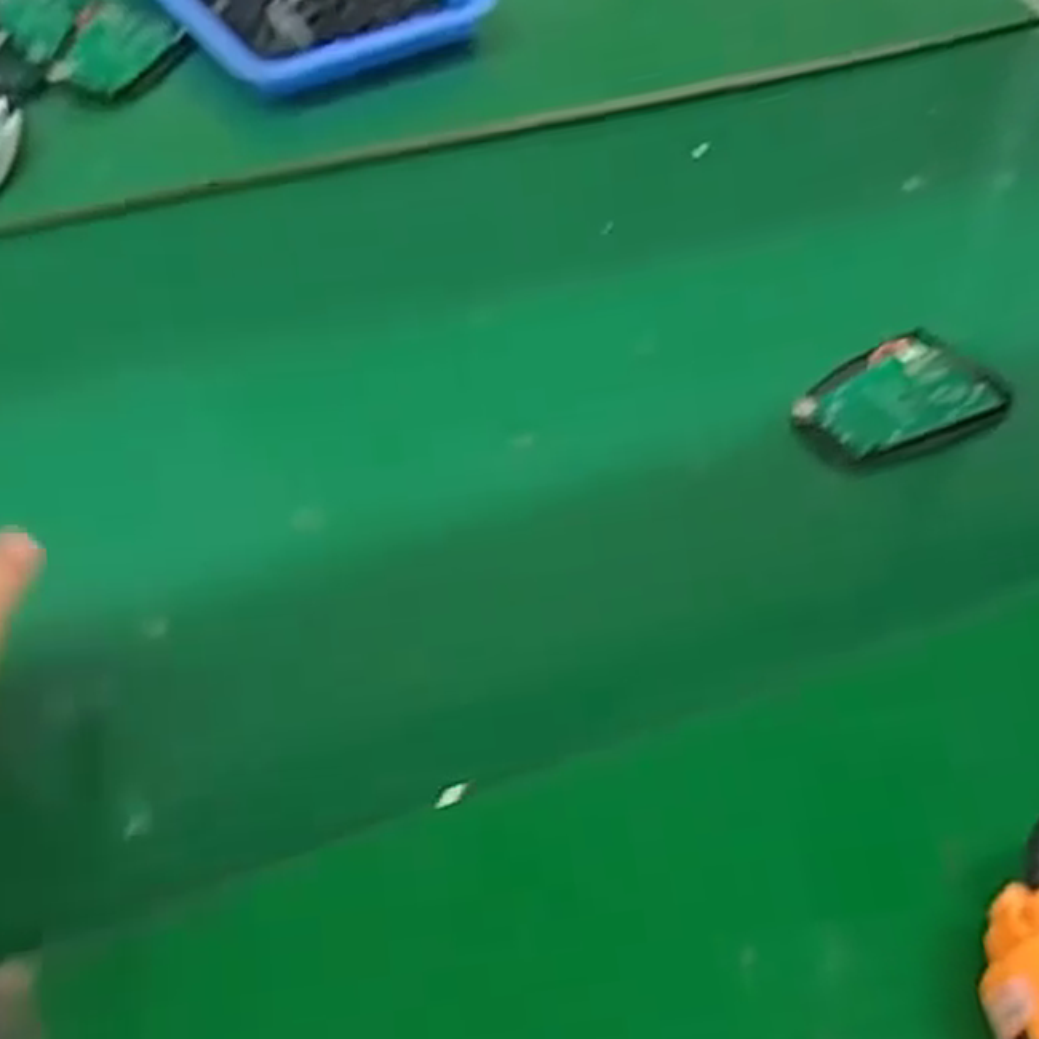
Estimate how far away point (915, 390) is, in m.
0.519
